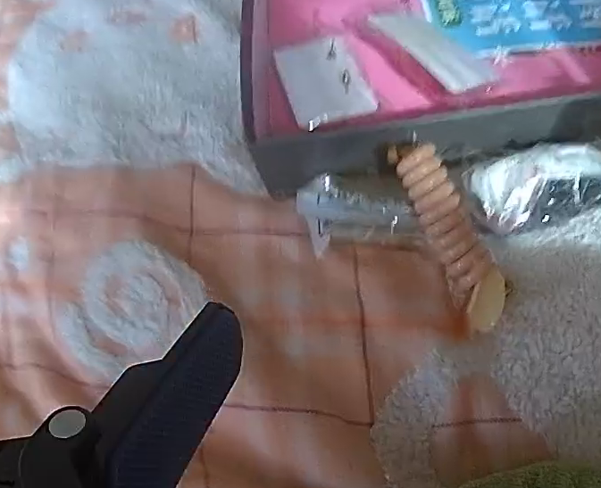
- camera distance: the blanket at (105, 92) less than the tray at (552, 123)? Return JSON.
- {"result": false}
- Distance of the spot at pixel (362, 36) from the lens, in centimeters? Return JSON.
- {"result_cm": 29.0}
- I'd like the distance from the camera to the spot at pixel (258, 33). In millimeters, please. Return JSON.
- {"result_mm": 288}
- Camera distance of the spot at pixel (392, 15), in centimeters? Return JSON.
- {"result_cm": 27.6}
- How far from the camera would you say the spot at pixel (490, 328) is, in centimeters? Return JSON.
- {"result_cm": 20.2}
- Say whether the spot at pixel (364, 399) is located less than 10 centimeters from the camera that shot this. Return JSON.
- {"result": false}
